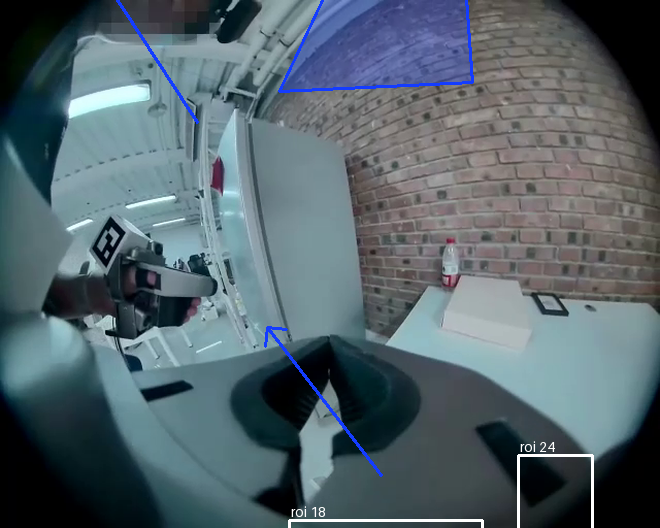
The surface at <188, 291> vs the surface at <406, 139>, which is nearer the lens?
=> The surface at <188, 291>
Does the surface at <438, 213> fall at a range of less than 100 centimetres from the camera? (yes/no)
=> Yes
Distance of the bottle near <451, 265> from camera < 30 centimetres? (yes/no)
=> No
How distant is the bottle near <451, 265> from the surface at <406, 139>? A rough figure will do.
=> 58 centimetres
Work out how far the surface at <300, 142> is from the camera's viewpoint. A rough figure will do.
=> 54 centimetres
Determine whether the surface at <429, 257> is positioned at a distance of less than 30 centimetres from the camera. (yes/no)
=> No
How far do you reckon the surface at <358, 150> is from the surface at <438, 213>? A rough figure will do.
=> 53 centimetres
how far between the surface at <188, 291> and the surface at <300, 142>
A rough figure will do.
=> 66 centimetres
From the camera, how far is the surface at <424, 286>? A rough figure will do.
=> 68 centimetres
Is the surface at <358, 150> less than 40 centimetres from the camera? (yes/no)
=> No
